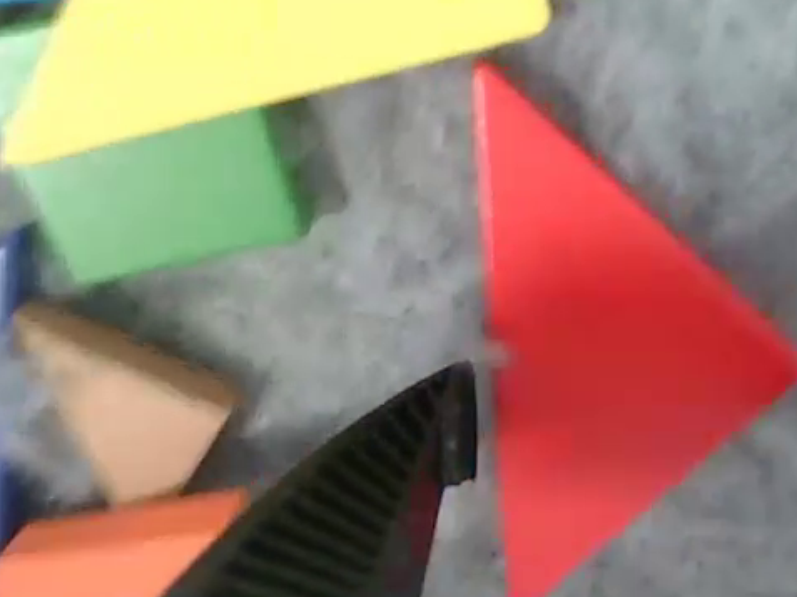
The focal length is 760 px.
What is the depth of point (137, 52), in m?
0.10
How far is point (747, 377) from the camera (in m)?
0.12
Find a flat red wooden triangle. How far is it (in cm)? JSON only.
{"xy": [612, 338], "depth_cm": 11.7}
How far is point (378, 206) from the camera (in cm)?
11.4
